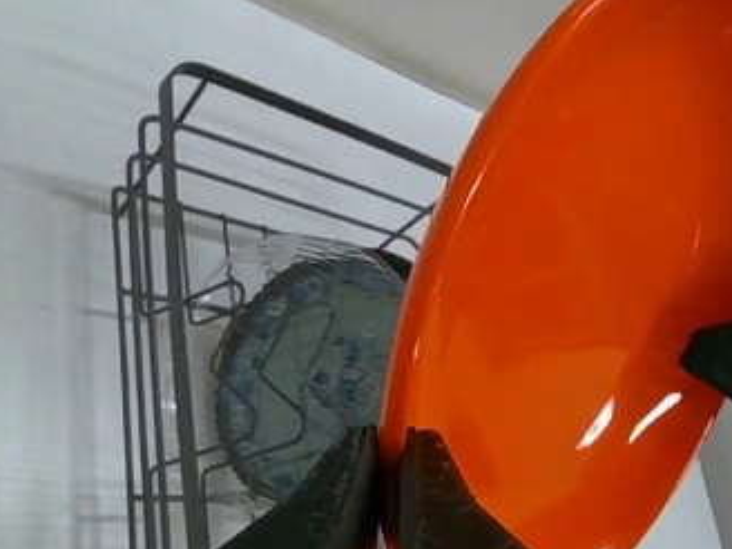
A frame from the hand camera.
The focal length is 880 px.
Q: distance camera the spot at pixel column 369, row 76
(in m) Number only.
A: 0.743
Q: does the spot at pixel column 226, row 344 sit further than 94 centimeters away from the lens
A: Nope
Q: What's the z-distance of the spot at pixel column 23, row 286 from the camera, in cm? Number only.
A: 45.3
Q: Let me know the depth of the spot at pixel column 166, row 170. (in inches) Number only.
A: 16.1
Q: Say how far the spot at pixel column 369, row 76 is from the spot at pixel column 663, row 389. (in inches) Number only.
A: 22.2
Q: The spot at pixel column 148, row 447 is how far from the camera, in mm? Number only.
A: 461
